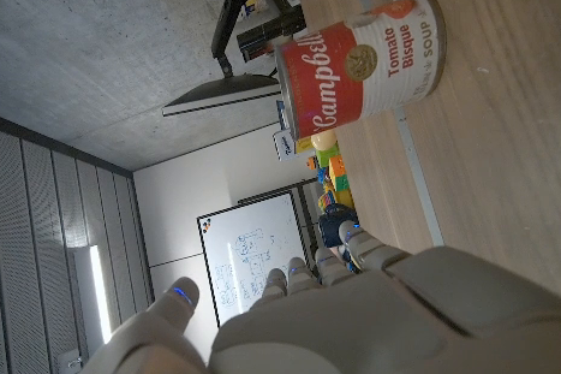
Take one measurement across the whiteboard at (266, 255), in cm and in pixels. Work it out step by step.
True size ≈ 74.2 cm
Opposite edges: (208, 270), (303, 246)
Size in pixels = sqrt((303 - 208)^2 + (270 - 246)^2) = 98 px
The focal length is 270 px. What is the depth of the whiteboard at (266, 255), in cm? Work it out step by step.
Depth = focal length * true size / size in pixels = 270 * 74.2 / 98 = 204.4 cm
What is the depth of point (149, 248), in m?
2.440
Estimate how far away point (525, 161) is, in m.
0.135
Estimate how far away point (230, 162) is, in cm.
232.3
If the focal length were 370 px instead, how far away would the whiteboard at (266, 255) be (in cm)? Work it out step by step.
Depth = focal length * true size / size in pixels = 370 * 74.2 / 98 = 280.1 cm
